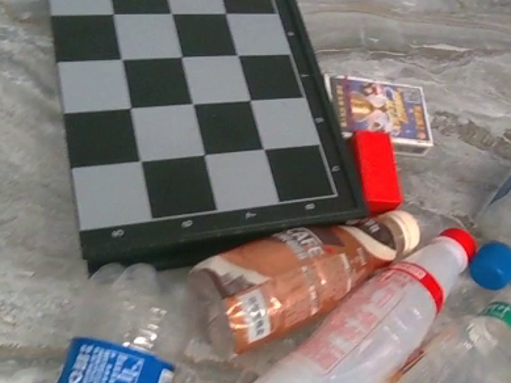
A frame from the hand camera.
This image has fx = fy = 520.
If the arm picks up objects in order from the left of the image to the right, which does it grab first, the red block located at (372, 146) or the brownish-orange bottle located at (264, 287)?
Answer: The brownish-orange bottle.
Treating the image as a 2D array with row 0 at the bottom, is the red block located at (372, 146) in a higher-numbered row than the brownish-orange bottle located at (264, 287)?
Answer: Yes.
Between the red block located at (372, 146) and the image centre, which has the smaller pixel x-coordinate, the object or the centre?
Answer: The centre.
